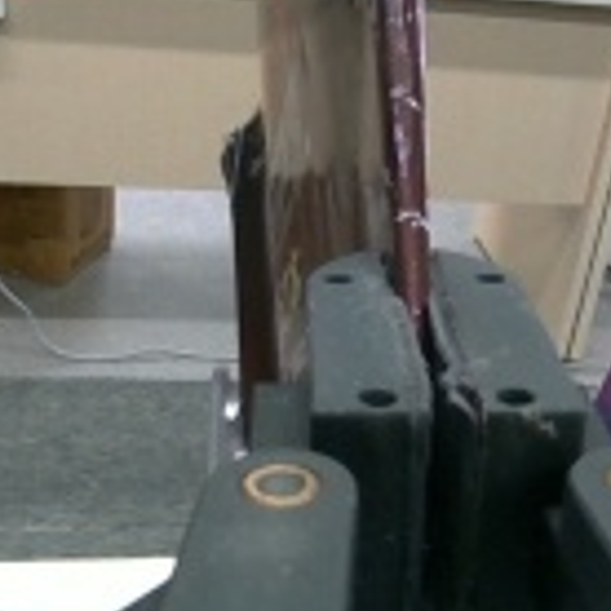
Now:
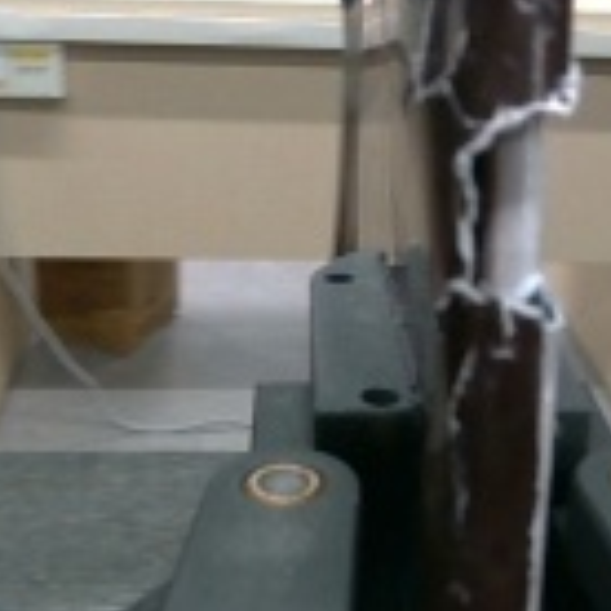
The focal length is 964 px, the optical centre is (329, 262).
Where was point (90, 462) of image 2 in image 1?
[25, 388]
